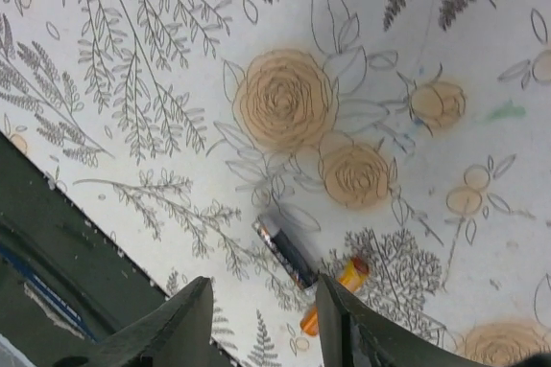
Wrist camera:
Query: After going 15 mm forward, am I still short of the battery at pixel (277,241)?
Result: Yep
